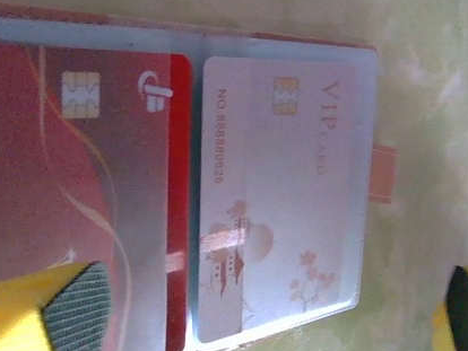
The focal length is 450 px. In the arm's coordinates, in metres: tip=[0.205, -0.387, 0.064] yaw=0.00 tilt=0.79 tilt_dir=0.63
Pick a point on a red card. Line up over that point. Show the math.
Red card: pixel (49, 177)
Where the gripper would land: (195, 217)
Offset right in the image ≈ -0.037 m
Offset up in the image ≈ 0.015 m
Image right, in the arm's axes = (cos(yaw), sin(yaw)) = (cos(0.00), sin(0.00)) = (1.000, 0.000)
Image up, in the arm's axes = (-sin(yaw), cos(yaw)) = (0.000, 1.000)
Move = offset right · image right + offset up · image up = -0.037 · (1.000, 0.000) + 0.015 · (0.000, 1.000) = (-0.037, 0.015) m
New position = tip + move = (0.205, -0.387) + (-0.037, 0.015) = (0.168, -0.372) m
Length of the move = √((-0.037)² + 0.015²) = 0.040 m
Already lined up (within 0.02 m)? 0.040 ≥ 0.02, so no
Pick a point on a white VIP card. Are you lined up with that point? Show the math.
White VIP card: pixel (274, 201)
Where the gripper would land: (195, 217)
Offset right in the image ≈ 0.025 m
Offset up in the image ≈ 0.001 m
Image right, in the arm's axes = (cos(yaw), sin(yaw)) = (cos(0.00), sin(0.00)) = (1.000, 0.000)
Image up, in the arm's axes = (-sin(yaw), cos(yaw)) = (0.000, 1.000)
Move = offset right · image right + offset up · image up = 0.025 · (1.000, 0.000) + 0.001 · (0.000, 1.000) = (0.025, 0.001) m
New position = tip + move = (0.205, -0.387) + (0.025, 0.001) = (0.230, -0.386) m
Length of the move = √(0.025² + 0.001²) = 0.025 m
Lined up (within 0.02 m)? 0.025 ≥ 0.02, so no
